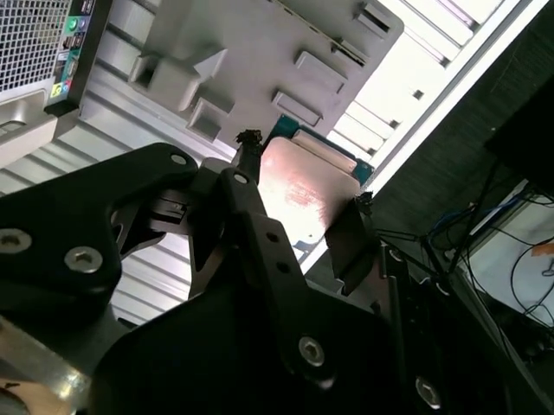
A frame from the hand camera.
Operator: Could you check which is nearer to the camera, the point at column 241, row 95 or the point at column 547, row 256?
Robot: Of the two, the point at column 241, row 95 and the point at column 547, row 256, the one nearest the camera is the point at column 241, row 95.
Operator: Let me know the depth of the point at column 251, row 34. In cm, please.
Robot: The distance from the camera to the point at column 251, row 34 is 34.7 cm.
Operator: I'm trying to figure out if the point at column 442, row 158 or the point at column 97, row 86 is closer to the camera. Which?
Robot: Looking at the point at column 442, row 158 and the point at column 97, row 86, what sits nearer the lens is the point at column 97, row 86.
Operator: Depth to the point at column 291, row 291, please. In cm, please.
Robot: The camera sees the point at column 291, row 291 at a depth of 7.3 cm.
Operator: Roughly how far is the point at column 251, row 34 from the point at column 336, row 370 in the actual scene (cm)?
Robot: The straight-line distance between the point at column 251, row 34 and the point at column 336, row 370 is 35.3 cm.
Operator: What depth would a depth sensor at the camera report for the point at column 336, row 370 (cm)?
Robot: Relative to the camera, the point at column 336, row 370 sits at a depth of 6.2 cm.
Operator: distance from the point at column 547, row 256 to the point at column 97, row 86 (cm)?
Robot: As the crow flies, the point at column 547, row 256 to the point at column 97, row 86 is 160.1 cm.
